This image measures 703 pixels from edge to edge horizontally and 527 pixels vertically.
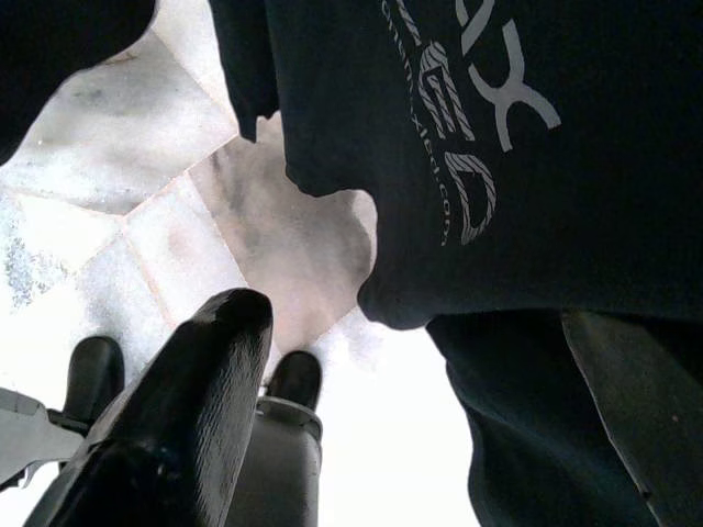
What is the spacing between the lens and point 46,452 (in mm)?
484

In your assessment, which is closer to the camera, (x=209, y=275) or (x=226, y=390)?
(x=226, y=390)

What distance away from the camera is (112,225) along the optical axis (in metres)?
0.616

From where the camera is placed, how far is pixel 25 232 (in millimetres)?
605

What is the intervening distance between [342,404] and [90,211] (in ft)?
1.461

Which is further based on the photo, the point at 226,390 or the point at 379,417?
the point at 379,417

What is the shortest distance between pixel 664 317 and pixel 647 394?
0.043ft

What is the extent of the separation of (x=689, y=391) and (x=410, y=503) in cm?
65.4

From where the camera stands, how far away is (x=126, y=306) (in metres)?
0.611

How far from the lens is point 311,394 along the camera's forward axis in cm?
58.9

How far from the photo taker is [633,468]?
76 millimetres

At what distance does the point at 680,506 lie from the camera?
68mm

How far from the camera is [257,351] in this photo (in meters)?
0.088

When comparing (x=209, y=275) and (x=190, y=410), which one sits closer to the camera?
(x=190, y=410)

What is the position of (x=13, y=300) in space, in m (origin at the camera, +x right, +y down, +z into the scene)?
(-0.459, 0.063, 0.597)

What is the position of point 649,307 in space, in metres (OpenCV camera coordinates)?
(0.048, 0.009, 0.071)

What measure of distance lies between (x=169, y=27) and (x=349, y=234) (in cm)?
40.0

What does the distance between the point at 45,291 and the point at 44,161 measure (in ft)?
0.593

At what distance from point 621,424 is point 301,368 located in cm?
55.1

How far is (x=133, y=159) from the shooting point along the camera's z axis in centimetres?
62.6

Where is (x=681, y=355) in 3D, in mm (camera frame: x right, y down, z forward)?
(50, 15, 66)
